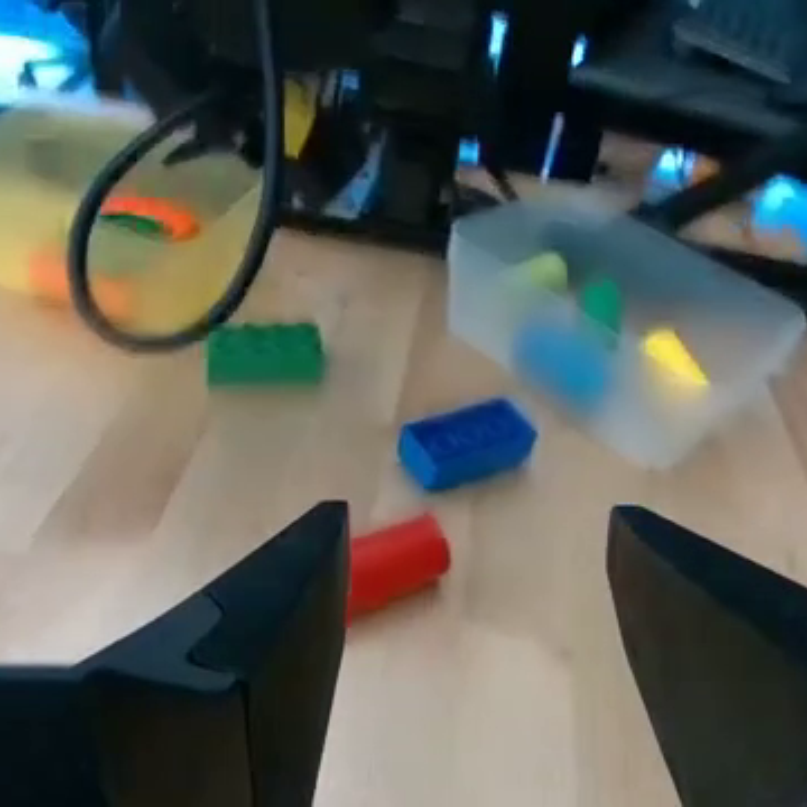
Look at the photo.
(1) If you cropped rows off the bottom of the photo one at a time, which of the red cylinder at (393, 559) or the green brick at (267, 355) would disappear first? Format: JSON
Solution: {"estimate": "the red cylinder"}
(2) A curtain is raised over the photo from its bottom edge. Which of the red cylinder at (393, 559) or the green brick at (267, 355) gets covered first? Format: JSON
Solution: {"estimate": "the red cylinder"}
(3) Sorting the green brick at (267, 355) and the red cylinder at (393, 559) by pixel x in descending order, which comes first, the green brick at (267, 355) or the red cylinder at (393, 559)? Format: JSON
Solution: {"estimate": "the red cylinder"}
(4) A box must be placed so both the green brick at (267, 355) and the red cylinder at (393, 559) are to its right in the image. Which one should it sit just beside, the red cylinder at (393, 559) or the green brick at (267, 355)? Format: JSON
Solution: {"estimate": "the green brick"}
